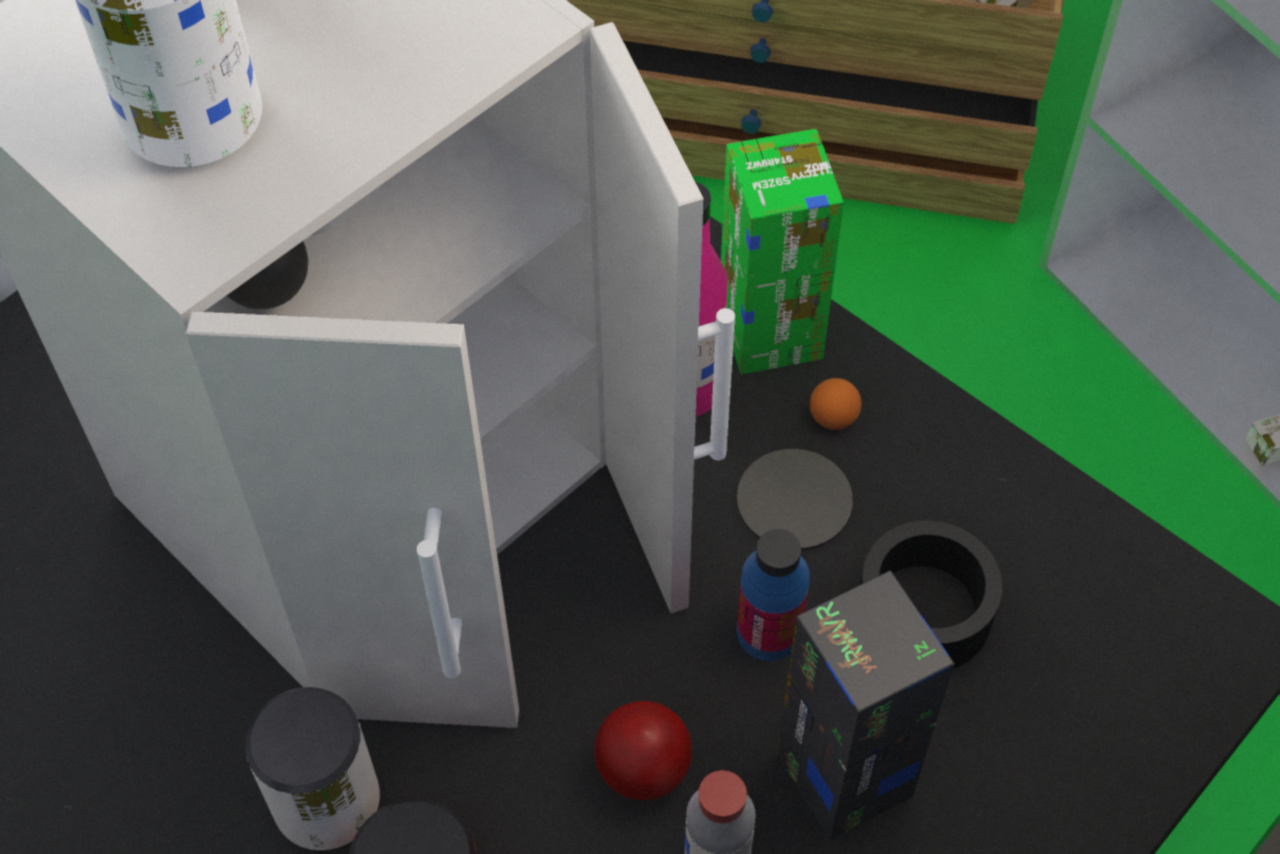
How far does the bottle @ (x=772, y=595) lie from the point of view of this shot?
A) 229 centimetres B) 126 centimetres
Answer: B) 126 centimetres
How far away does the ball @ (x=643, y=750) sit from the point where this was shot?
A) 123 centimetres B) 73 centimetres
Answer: A) 123 centimetres
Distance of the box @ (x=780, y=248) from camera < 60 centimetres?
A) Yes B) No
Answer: B) No
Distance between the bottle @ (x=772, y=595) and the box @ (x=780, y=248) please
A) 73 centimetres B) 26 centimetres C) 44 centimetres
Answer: B) 26 centimetres
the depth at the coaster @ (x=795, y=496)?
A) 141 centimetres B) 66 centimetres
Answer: A) 141 centimetres
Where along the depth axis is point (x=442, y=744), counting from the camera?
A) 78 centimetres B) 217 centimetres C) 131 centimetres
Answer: C) 131 centimetres
